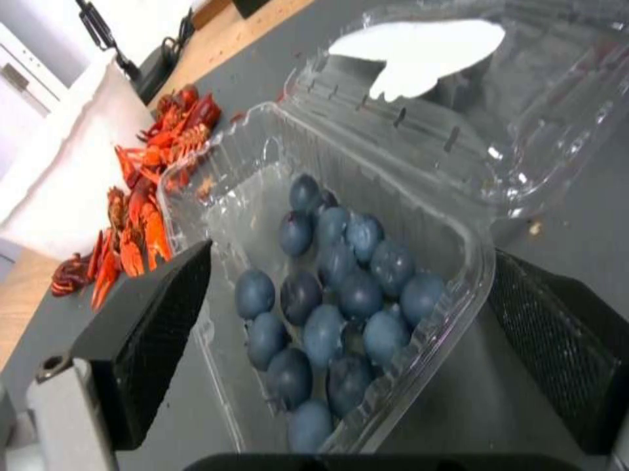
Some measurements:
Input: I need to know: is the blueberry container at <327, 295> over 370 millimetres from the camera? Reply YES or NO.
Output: NO
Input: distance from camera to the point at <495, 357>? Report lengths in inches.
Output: 4.6 inches
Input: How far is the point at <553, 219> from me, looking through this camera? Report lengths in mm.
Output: 125 millimetres
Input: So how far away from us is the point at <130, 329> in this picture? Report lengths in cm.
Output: 7.9 centimetres
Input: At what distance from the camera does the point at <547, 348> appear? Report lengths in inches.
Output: 3.4 inches
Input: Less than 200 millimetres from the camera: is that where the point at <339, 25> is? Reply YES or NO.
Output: NO
